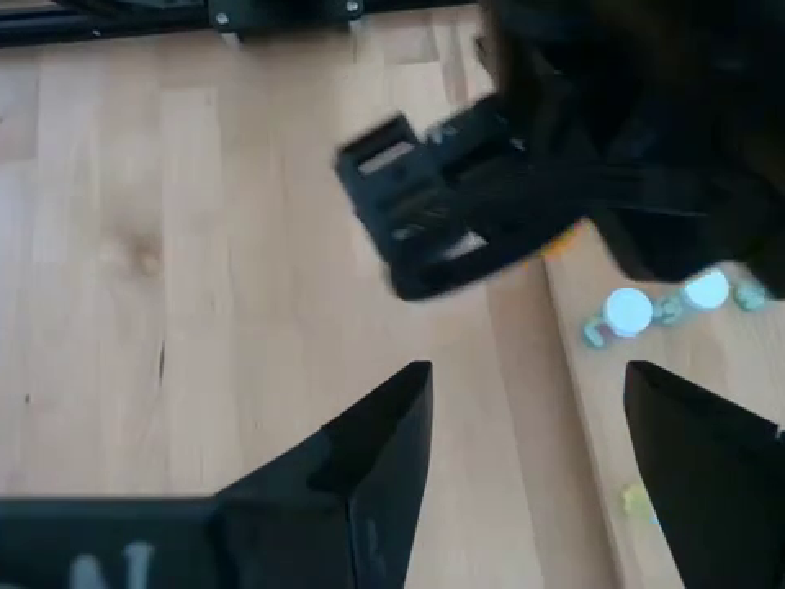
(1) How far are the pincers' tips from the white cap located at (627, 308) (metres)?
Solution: 0.205 m.
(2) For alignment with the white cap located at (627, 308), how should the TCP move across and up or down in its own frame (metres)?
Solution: 0.078 m to the right, then 0.060 m down.
